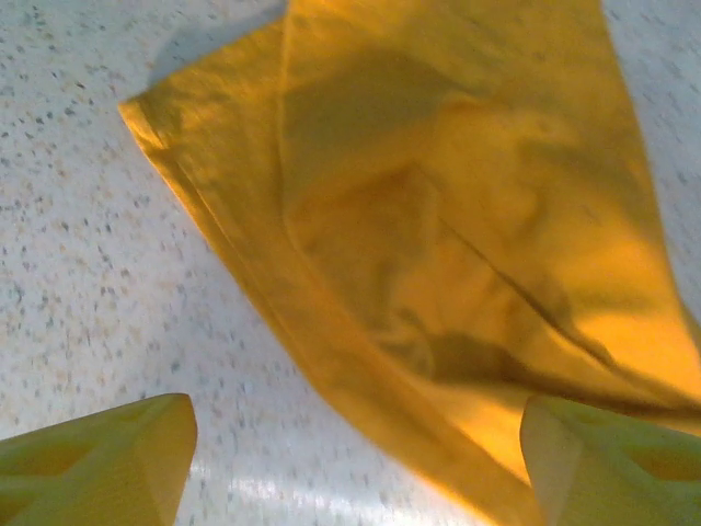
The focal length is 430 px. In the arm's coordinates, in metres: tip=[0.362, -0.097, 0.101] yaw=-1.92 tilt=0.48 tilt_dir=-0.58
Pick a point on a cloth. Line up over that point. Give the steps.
Cloth: at (414, 175)
Spot straight below the gripper: (333, 341)
Error right in the image ~ 0.034 m
Error up in the image ~ 0.070 m
Image right, in the arm's axes = (cos(yaw), sin(yaw)) = (cos(-1.92), sin(-1.92)) = (-0.342, -0.940)
Image up, in the arm's axes = (-sin(yaw), cos(yaw)) = (0.940, -0.342)
Move = error right * image right + error up * image up = 0.034 * (-0.342, -0.940) + 0.070 * (0.940, -0.342) = (0.054, -0.056) m
New position = tip + move = (0.362, -0.097) + (0.054, -0.056) = (0.416, -0.153) m
Length of the move = sqrt(0.054**2 + (-0.056)**2) = 0.078 m
Lined up to begin with (within 0.02 m)? 0.078 >= 0.02, so no
